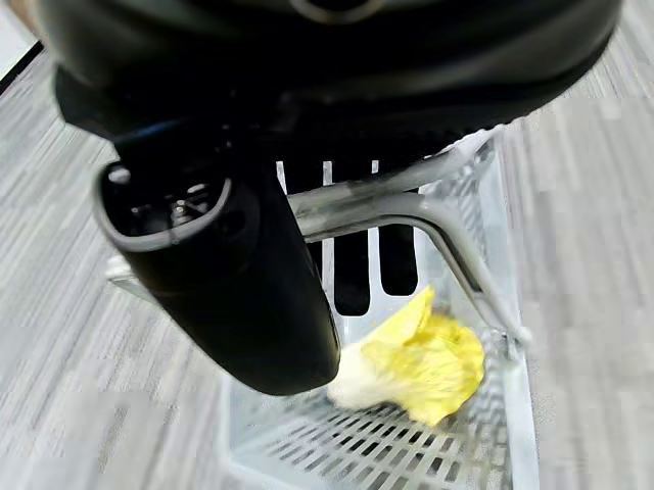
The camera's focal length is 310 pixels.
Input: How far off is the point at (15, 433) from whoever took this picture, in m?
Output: 0.784
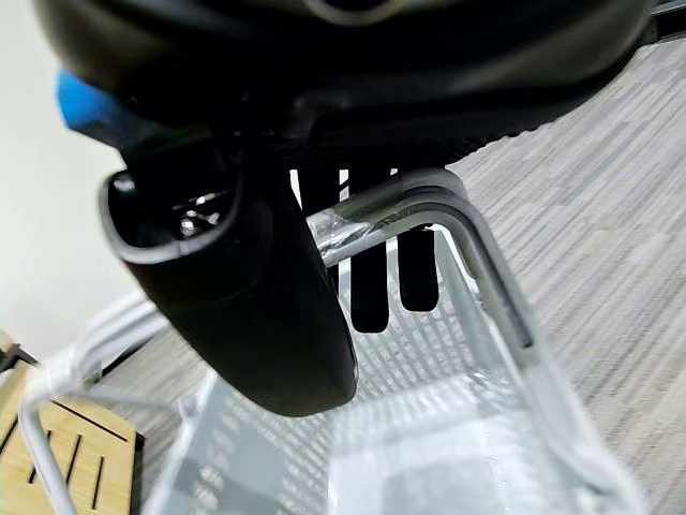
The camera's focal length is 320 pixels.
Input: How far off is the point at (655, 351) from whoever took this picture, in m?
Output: 0.606
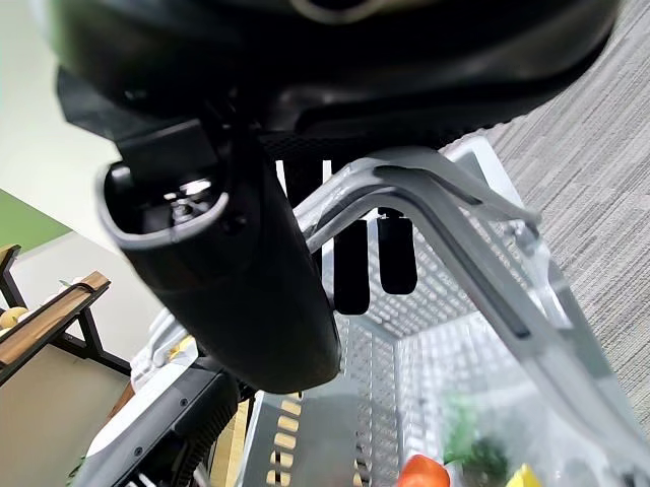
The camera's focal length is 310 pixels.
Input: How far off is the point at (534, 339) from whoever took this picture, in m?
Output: 0.094
